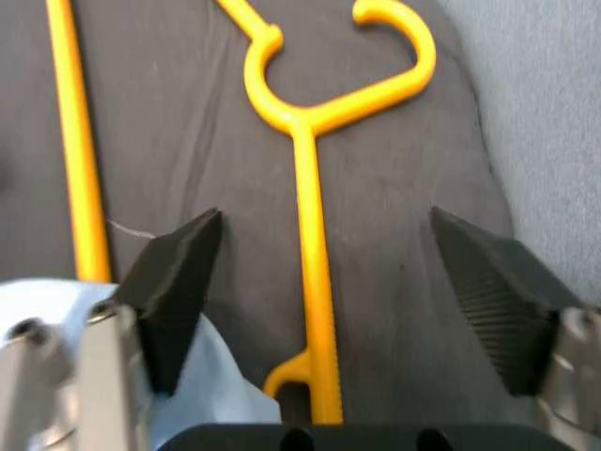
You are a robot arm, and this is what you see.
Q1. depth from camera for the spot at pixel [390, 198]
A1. 0.159 metres

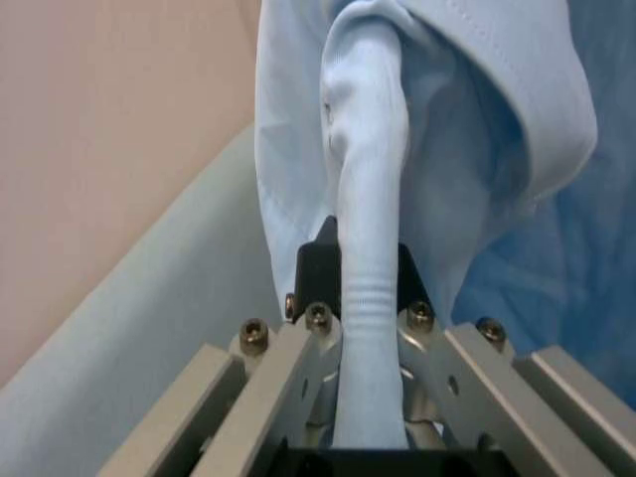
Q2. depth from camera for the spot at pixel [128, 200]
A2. 0.544 metres

